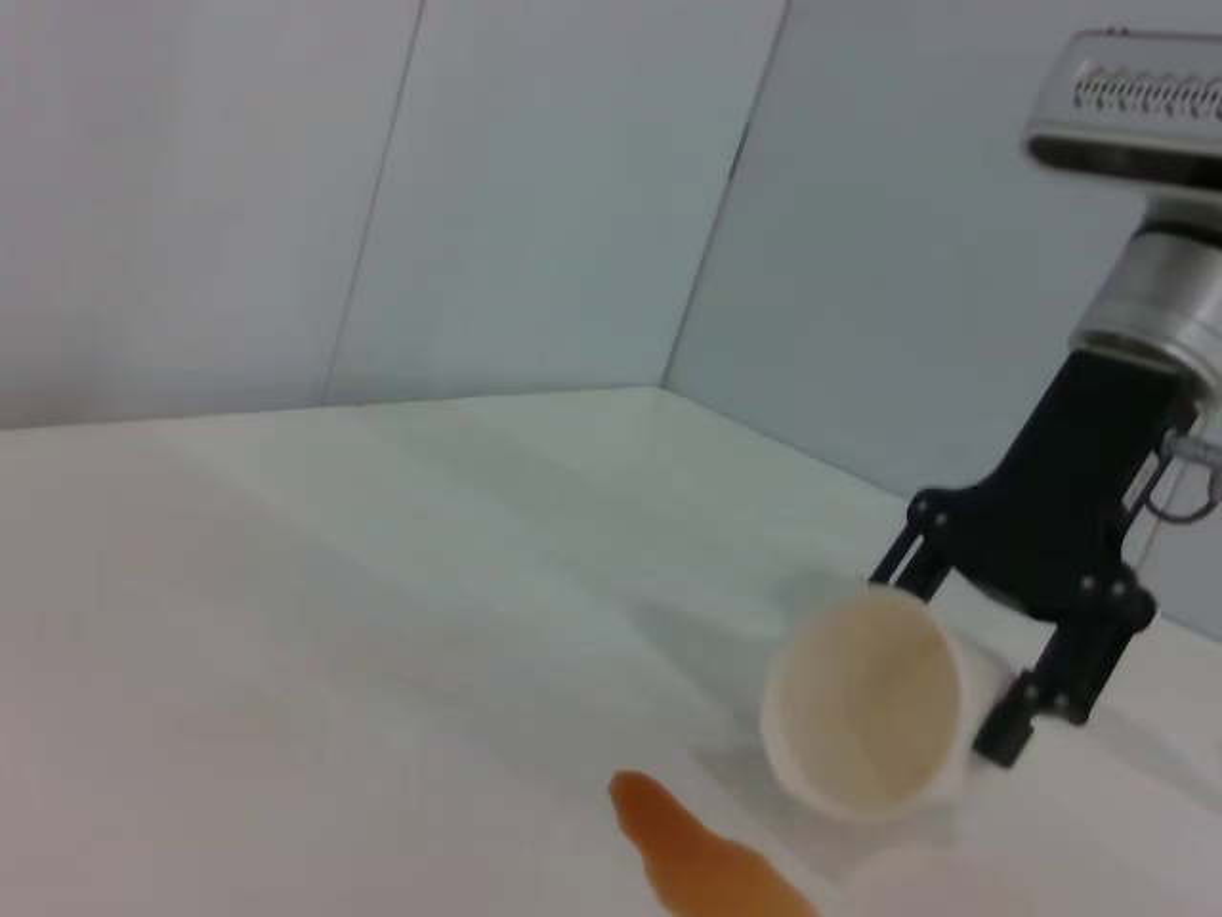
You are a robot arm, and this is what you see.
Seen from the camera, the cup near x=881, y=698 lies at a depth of 40.3 centimeters.
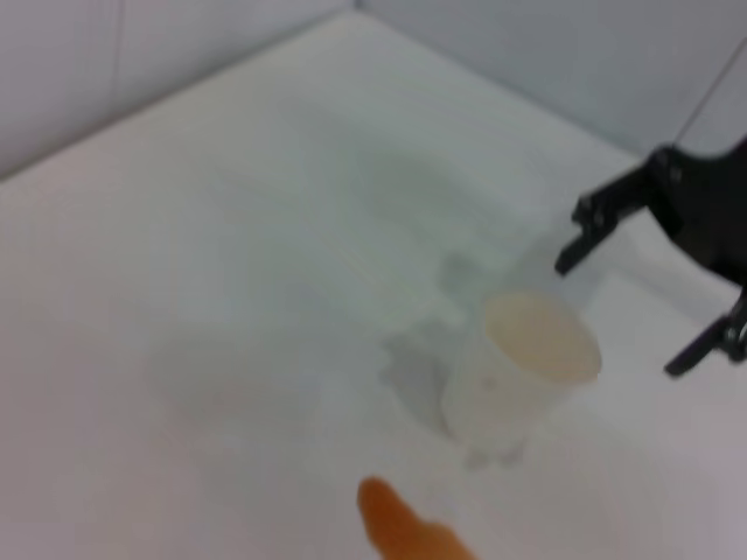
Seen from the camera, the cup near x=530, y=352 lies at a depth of 40.8 centimeters.
